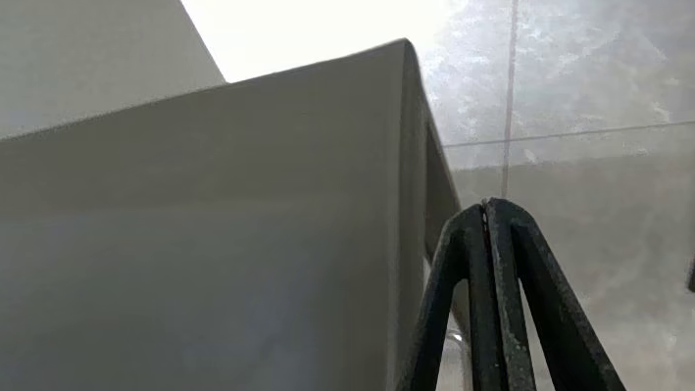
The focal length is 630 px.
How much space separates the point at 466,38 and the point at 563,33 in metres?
0.23

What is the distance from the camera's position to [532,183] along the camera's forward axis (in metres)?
1.09

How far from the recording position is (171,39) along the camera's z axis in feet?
3.64

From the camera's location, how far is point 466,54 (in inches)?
56.77

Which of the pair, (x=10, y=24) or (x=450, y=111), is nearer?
(x=10, y=24)

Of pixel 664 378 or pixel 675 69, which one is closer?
pixel 664 378

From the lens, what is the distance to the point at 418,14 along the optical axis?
163.9 centimetres

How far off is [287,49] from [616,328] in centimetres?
117.2

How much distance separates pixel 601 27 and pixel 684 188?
519 millimetres

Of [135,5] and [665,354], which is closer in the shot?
[665,354]

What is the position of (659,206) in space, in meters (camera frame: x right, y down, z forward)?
(0.503, 0.016, 0.968)

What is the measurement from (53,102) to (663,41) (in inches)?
43.61

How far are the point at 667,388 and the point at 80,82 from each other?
0.88 metres

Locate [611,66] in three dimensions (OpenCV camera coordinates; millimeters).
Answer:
(539, -266, 1255)

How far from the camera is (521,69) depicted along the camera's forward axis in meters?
1.34

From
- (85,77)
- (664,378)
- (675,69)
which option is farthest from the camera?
(675,69)

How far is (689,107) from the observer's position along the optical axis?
1.10 meters

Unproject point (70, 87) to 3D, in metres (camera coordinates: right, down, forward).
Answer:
(-0.360, -0.139, 0.901)

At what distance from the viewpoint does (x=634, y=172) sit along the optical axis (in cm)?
103.2

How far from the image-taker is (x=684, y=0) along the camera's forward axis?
4.377 ft

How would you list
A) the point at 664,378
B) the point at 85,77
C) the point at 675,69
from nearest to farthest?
1. the point at 664,378
2. the point at 85,77
3. the point at 675,69

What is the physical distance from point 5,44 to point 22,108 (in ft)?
0.24

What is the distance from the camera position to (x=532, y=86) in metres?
1.28
